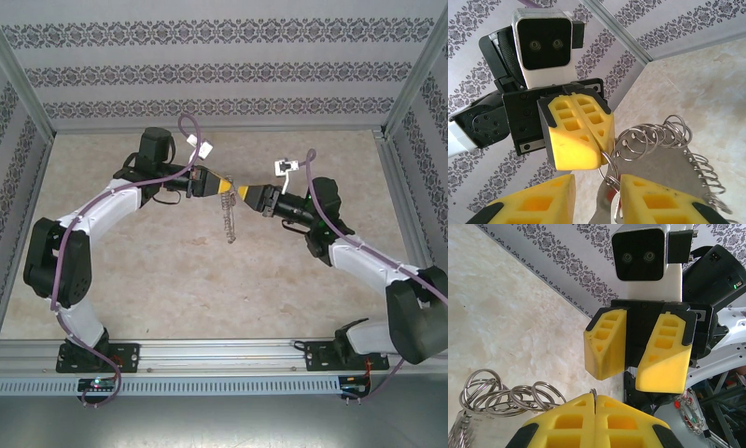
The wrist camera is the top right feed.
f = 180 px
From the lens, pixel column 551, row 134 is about 121 millimetres away.
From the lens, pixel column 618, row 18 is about 735 millimetres away.
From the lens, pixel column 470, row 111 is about 230 millimetres away.
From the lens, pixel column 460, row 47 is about 610 millimetres away.
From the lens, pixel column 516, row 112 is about 158 millimetres away.
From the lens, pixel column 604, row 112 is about 142 millimetres away.
